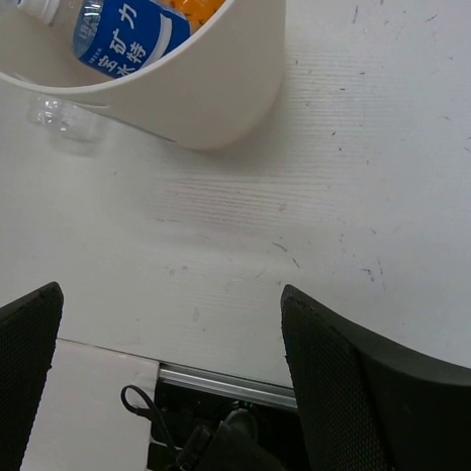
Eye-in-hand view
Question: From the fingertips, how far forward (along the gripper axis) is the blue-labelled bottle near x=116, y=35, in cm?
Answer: about 20.1 centimeters

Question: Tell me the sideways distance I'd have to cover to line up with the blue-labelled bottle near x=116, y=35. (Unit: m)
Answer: 0.043 meters to the left

